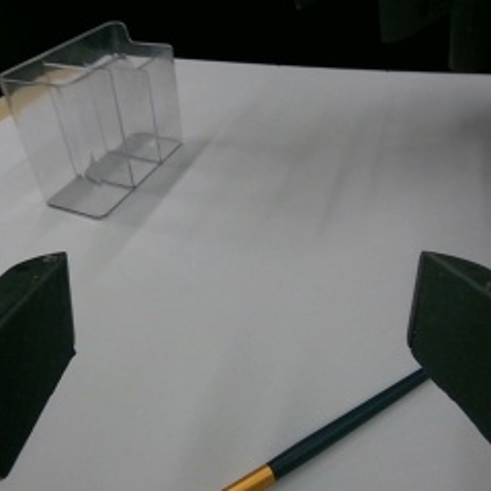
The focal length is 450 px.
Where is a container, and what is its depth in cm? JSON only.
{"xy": [93, 123], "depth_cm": 29.0}
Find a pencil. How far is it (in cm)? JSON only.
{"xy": [330, 434], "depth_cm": 19.2}
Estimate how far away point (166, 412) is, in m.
0.21
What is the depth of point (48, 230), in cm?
32.4
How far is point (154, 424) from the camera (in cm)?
20.4
